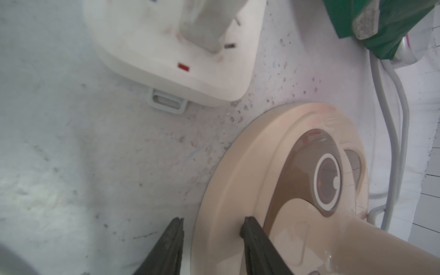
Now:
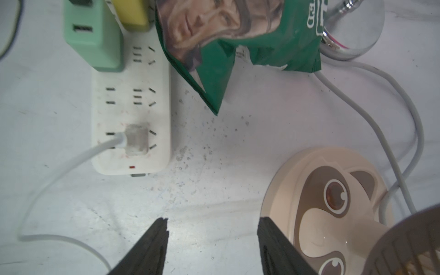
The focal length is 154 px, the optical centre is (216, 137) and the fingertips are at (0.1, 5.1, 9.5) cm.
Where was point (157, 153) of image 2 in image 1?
[234, 62]
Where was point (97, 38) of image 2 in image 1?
out of view
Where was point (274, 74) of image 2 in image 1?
[349, 42]
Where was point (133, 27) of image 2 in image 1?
out of view
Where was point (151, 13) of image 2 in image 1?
out of view
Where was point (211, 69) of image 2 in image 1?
out of view
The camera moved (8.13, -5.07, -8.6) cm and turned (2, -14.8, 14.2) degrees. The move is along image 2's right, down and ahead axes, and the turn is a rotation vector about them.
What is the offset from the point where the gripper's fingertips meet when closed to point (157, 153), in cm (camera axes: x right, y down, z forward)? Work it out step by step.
Same point in image 1: (234, 62)
Lens distortion: small
With the camera's turn undone = (234, 62) rotated by (-2, 14.8, -14.2) degrees = (256, 58)
Shift in x = 256 - 157 = 99 px
Pixels from centre = 256 - 216 = 40 px
Depth = (focal length * move right - pixels from centre * move ahead) / shift = (154 * 8.13 - 40 * (-8.6)) / 99 = (1252.02 - (-344)) / 99 = 1596.02 / 99 = 16.1 cm
Right of the camera ~ -6.2 cm
Down from the camera ~ 1.5 cm
Offset = (right, down, depth) - fingertips = (-6.2, 1.5, 16.1) - (0.1, 5.1, 9.5) = (-6.3, -3.6, 6.6) cm
Is that point where the fingertips would close? no
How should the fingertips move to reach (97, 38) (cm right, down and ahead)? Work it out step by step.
Same point in image 1: out of view, so can't triangulate
Estimated depth ~ 11.5 cm
Right of the camera ~ -8.9 cm
Down from the camera ~ -6.9 cm
Offset = (right, down, depth) - fingertips = (-8.9, -6.9, 11.5) - (0.1, 5.1, 9.5) = (-9.0, -12.0, 2.0) cm
Is that point where the fingertips would close? no
